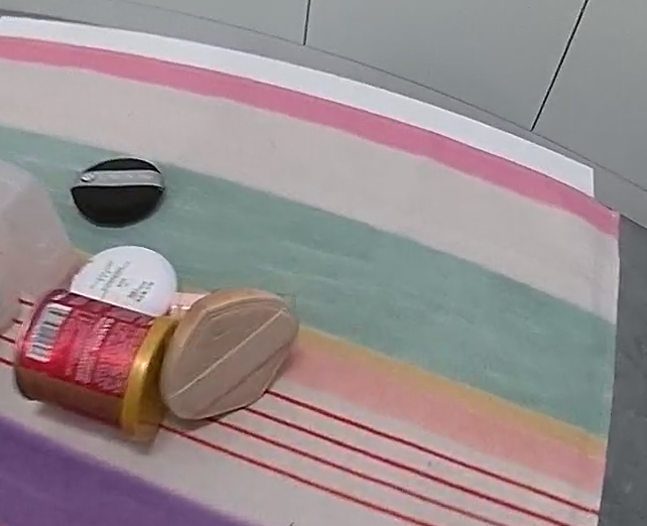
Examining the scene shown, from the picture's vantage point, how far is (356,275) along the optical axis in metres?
0.355

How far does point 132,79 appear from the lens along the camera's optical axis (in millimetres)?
454

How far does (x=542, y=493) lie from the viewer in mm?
285

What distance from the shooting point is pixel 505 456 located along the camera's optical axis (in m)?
0.295

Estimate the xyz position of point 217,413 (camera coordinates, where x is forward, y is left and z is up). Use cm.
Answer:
(28.0, 4.9, -6.9)

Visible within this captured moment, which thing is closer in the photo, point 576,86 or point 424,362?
point 424,362

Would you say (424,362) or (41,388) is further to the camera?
(424,362)

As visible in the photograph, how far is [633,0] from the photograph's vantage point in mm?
862

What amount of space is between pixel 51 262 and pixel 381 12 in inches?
37.46

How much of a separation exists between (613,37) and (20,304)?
98.8 centimetres

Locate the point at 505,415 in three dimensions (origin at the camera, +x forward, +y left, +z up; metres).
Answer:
(0.310, -0.097, -0.077)

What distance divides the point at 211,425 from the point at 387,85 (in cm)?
102.7

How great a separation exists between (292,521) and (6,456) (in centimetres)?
14.0

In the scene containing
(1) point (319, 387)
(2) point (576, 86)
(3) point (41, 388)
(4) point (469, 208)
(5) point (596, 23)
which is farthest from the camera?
(2) point (576, 86)

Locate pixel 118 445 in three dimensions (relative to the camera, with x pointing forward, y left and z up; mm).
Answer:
(270, 96, -84)

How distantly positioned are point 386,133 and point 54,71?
0.870 ft

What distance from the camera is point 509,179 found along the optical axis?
432mm

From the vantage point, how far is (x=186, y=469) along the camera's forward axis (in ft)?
0.880

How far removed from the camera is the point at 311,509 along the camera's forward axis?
26.5 cm

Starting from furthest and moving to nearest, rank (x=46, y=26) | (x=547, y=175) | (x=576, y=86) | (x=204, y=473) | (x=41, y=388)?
1. (x=576, y=86)
2. (x=46, y=26)
3. (x=547, y=175)
4. (x=204, y=473)
5. (x=41, y=388)

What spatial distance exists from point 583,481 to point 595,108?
91.8 centimetres

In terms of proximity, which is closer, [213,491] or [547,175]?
[213,491]

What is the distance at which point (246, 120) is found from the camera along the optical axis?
0.433m
